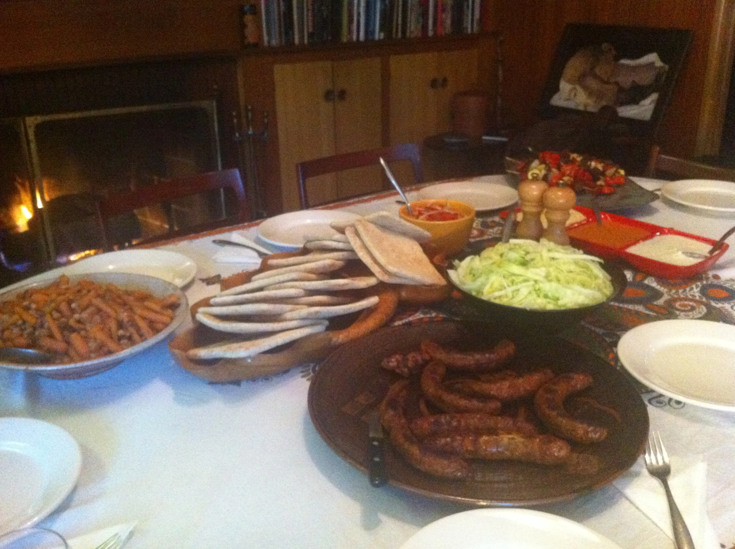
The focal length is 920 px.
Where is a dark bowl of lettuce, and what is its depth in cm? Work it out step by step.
Location: (529, 287)
Endpoints: (454, 287), (626, 284)
Size in pixels = sqrt((626 - 454)^2 + (287 - 284)^2) = 172 px
True size ≈ 24.9 cm
Depth = focal length * true size / size in pixels = 920 * 24.9 / 172 = 133.2 cm
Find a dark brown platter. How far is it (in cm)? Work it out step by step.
Location: (491, 480)
Endpoints: (308, 391), (644, 444)
Size in pixels = sqrt((644 - 308)^2 + (444 - 391)^2) = 340 px
True size ≈ 40.0 cm
Depth = focal length * true size / size in pixels = 920 * 40.0 / 340 = 108.2 cm
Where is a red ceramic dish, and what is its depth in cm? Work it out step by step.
Location: (626, 239)
Endpoints: (503, 212), (714, 263)
Size in pixels = sqrt((714 - 503)^2 + (263 - 212)^2) = 217 px
True size ≈ 38.3 cm
Depth = focal length * true size / size in pixels = 920 * 38.3 / 217 = 162.4 cm
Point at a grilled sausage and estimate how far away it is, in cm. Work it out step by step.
Location: (503, 447)
Endpoints: (422, 443), (570, 450)
Size in pixels = sqrt((570 - 422)^2 + (450 - 443)^2) = 148 px
True size ≈ 16.2 cm
Depth = focal length * true size / size in pixels = 920 * 16.2 / 148 = 100.7 cm
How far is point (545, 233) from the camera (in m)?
1.57
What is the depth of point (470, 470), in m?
0.99
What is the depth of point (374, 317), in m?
1.29
